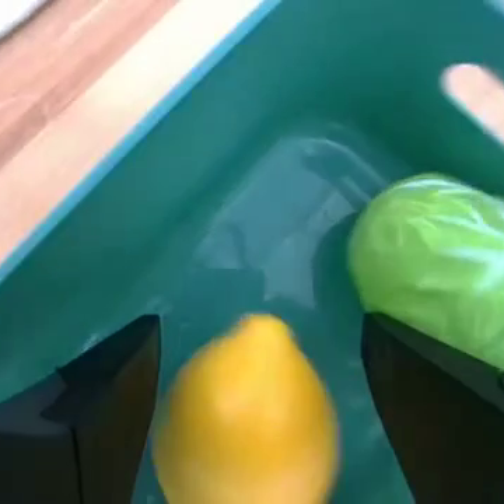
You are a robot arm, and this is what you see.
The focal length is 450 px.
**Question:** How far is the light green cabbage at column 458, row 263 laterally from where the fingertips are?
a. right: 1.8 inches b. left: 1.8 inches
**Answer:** a

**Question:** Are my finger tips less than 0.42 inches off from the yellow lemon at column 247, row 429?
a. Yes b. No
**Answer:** b

